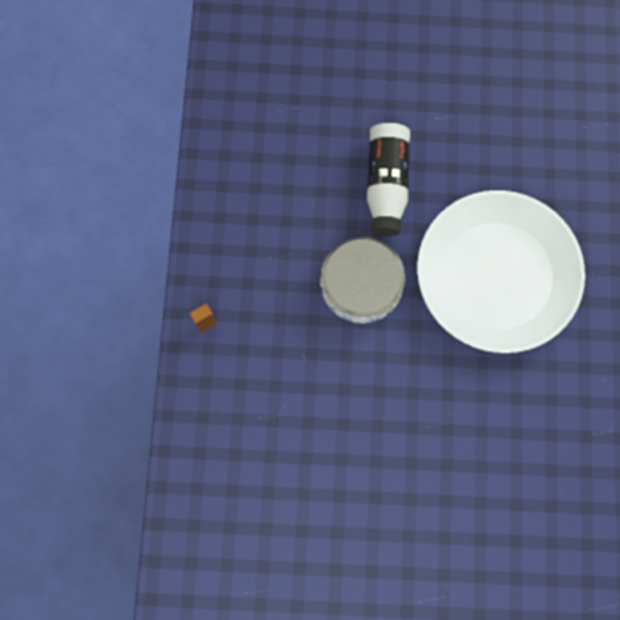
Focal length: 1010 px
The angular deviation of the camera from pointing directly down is 13°.
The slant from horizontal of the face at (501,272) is 0°.
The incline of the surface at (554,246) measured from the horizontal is 39°.
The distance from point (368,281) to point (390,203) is 0.085 metres.
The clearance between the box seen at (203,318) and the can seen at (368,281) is 0.113 metres.
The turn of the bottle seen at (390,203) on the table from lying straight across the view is 87°.
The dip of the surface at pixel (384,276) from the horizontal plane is 0°.
